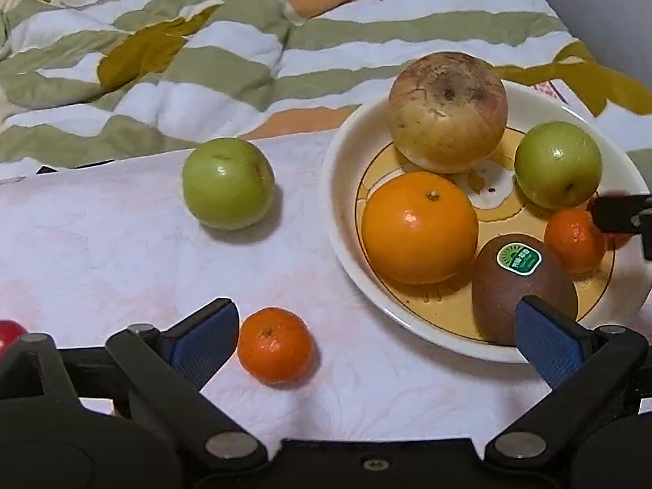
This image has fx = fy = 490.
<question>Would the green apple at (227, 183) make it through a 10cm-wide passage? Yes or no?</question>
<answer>yes</answer>
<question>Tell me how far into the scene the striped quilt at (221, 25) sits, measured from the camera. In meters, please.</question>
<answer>Looking through the camera, the striped quilt at (221, 25) is about 0.646m away.</answer>
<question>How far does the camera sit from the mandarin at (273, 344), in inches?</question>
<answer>The camera sees the mandarin at (273, 344) at a depth of 8.3in.</answer>
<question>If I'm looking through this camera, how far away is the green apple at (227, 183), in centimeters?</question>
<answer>The distance between the lens and the green apple at (227, 183) is 25.1cm.</answer>
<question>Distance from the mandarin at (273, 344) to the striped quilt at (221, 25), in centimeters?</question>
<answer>Straight-line distance, the striped quilt at (221, 25) to the mandarin at (273, 344): 56.1cm.</answer>
